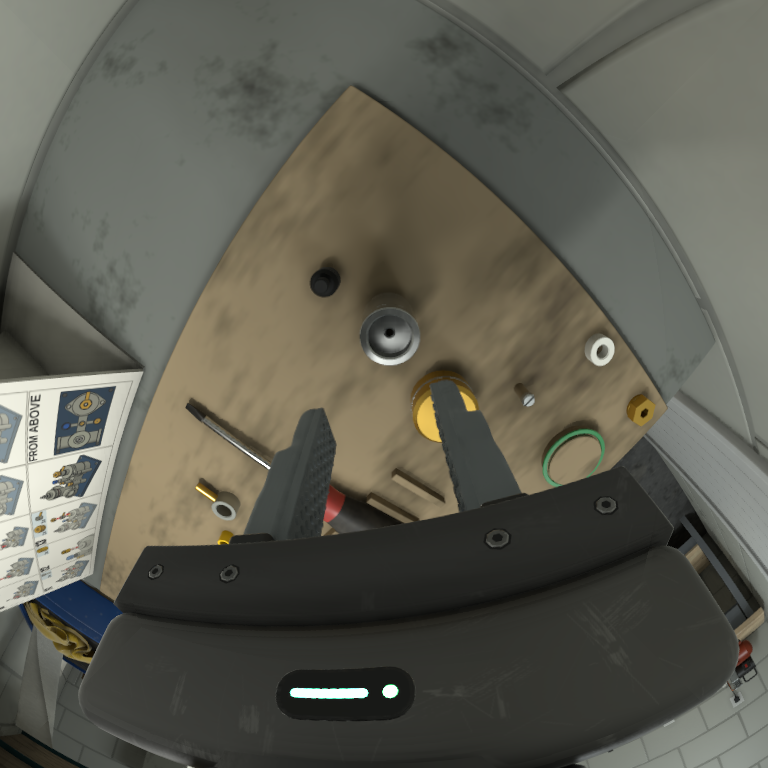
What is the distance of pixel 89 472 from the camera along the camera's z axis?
0.247m

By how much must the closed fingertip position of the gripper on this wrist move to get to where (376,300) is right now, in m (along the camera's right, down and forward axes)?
(-0.003, -0.059, 0.040)

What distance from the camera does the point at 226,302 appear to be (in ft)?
0.679

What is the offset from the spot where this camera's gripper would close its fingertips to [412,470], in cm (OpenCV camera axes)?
(2.2, 5.1, 10.9)

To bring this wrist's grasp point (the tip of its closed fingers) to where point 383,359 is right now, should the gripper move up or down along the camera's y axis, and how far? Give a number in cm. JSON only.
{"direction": "up", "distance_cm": 2.6}

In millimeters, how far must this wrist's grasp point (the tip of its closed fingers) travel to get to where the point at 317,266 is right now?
102

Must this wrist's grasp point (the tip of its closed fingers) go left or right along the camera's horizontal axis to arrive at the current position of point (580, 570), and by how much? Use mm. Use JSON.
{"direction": "right", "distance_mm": 31}

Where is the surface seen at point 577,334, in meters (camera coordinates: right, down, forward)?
(0.131, -0.033, 0.217)

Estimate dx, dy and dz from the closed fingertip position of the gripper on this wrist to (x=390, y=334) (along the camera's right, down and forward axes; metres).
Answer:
(0.005, -0.039, 0.034)

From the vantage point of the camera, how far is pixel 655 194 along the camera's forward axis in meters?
0.170

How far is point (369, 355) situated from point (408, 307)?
0.112 feet

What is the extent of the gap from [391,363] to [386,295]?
0.043 metres

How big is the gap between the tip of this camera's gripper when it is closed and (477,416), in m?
0.050

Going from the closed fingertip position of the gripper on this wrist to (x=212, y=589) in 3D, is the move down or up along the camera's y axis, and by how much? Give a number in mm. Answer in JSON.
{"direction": "down", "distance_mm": 26}

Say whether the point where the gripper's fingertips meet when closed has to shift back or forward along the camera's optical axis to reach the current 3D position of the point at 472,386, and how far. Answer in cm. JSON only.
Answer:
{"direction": "forward", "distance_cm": 8.1}

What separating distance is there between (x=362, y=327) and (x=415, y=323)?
0.026 m

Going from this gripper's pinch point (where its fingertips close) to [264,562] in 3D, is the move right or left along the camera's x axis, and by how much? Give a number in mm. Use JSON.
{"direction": "left", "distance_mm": 22}

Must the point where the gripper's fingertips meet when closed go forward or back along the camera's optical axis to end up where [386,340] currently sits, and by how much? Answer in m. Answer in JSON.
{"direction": "forward", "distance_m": 0.032}

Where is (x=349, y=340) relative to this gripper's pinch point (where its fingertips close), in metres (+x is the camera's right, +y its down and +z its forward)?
(-0.020, -0.040, 0.067)

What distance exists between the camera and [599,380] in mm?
232
